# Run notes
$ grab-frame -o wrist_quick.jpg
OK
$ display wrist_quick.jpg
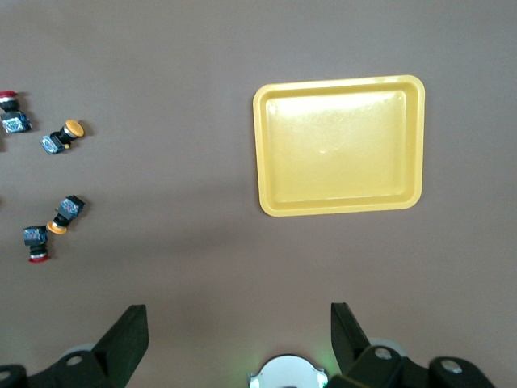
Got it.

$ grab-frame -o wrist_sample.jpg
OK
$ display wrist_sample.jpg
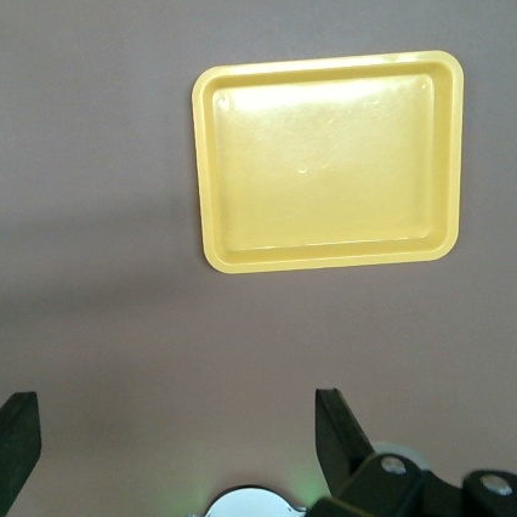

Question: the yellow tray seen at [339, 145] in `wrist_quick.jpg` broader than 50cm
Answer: No

